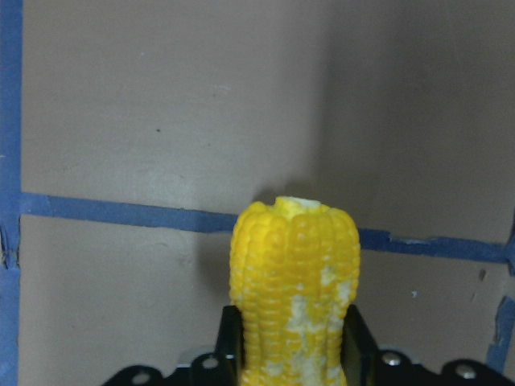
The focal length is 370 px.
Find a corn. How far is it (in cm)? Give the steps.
Location: (295, 247)
Edges: (230, 291), (355, 291)
Apparent size = 355 - 230 = 125 px
Real size ≈ 4.5 cm
Distance = focal length · real size / apparent size = 370 · 4.5 / 125 = 13.3 cm
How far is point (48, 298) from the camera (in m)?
0.177
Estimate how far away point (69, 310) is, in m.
0.178
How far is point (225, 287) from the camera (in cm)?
17.7
